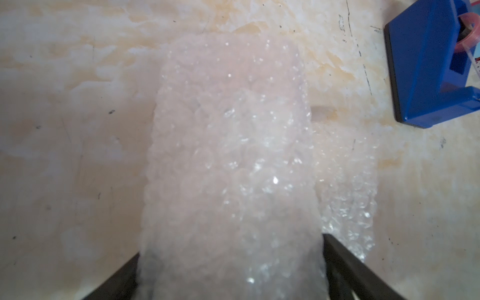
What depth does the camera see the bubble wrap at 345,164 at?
Roughly 17.9 cm

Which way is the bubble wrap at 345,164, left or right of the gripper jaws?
Right

